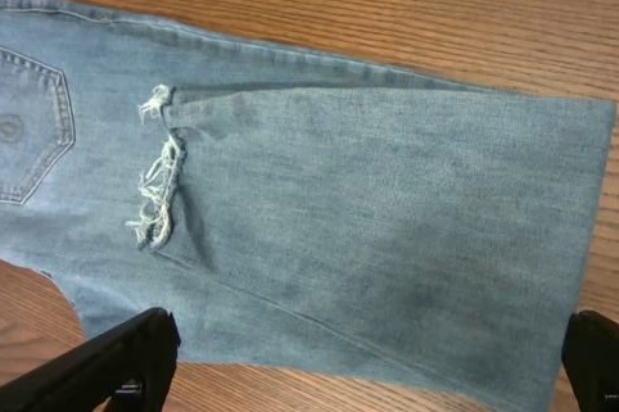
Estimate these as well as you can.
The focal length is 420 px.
1. Along the approach direction, how far is the denim located at column 329, row 200 past the fingertips? Tell me briefly.
Still 18.5 cm.
2. How far forward along the gripper's pointing direction does the stitched back pocket located at column 18, row 122 sit relative to the gripper's fingertips? Tell me briefly.
26.7 cm in the pointing direction.
